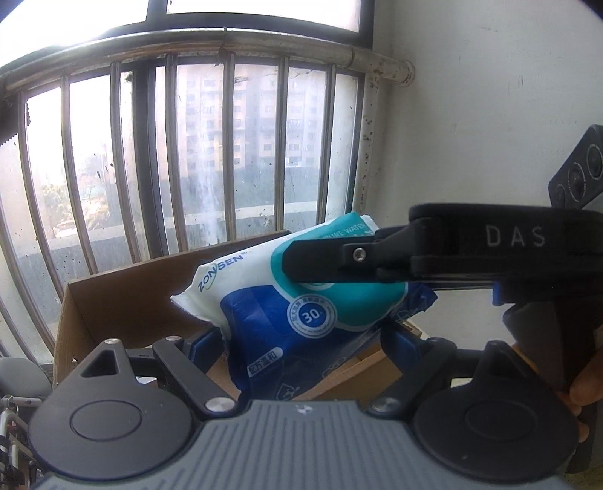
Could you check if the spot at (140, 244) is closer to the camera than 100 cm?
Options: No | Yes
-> Yes
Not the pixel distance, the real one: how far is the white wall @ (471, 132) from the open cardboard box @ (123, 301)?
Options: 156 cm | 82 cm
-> 82 cm
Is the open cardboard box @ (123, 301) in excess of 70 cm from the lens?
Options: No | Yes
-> No
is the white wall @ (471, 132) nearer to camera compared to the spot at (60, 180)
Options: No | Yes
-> No
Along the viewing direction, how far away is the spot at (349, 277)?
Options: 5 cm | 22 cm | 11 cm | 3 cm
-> 11 cm
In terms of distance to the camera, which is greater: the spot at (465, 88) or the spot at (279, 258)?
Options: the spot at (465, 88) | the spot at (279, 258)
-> the spot at (465, 88)
